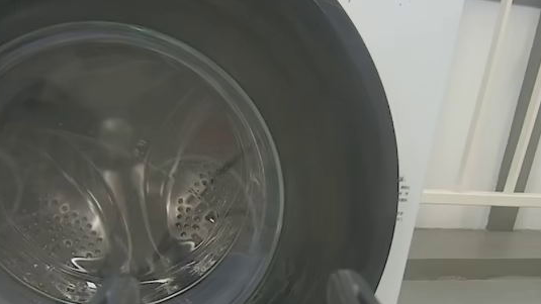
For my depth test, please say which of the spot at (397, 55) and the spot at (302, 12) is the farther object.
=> The spot at (397, 55).
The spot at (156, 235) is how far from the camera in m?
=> 0.478 m.
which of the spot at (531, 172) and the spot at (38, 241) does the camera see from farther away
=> The spot at (531, 172).
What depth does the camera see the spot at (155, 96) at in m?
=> 0.428 m.
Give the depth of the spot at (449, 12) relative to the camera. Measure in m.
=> 0.483 m.
